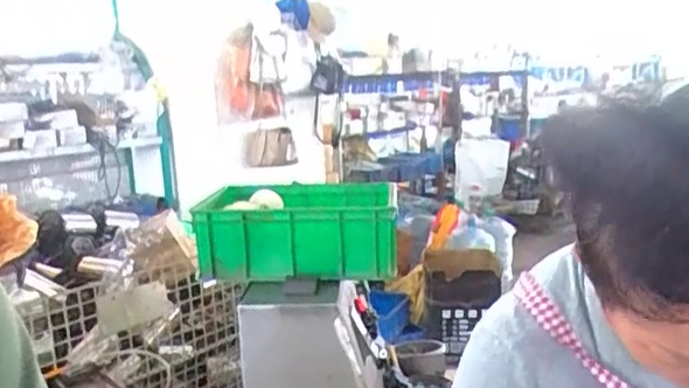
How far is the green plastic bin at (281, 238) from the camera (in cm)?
142.1
